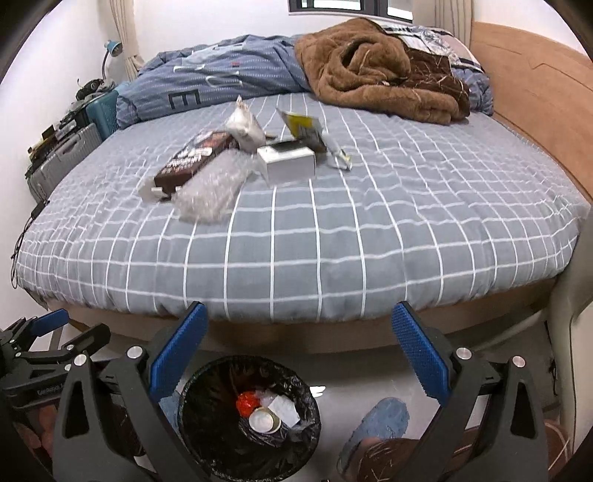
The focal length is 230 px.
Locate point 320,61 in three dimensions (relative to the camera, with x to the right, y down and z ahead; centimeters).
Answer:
(6.9, -67.7, 66.3)

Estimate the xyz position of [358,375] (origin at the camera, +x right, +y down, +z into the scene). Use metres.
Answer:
(0.164, 0.389, 0.568)

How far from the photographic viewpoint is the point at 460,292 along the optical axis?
0.725ft

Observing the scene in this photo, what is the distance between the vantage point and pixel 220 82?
72.6cm

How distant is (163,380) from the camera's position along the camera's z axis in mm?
58

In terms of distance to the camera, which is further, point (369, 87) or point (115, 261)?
point (369, 87)

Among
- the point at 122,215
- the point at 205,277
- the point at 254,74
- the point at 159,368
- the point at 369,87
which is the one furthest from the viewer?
the point at 254,74

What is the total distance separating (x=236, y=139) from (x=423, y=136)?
0.42 meters

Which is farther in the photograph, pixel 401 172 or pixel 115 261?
pixel 401 172

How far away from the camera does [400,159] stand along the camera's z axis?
1.214 feet

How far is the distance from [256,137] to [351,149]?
0.18 meters

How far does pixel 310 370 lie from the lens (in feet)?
1.94

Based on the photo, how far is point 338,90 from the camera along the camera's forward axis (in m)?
0.64

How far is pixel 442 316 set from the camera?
11.89 inches

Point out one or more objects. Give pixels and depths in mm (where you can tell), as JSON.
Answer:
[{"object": "brown blanket", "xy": [382, 77], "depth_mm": 604}, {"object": "grey checked bed", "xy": [333, 222], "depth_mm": 260}, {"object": "wooden headboard wall", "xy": [537, 93]}]

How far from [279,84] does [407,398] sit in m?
1.20

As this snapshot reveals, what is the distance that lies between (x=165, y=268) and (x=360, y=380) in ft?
1.94

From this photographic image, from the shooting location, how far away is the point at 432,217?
10.33 inches
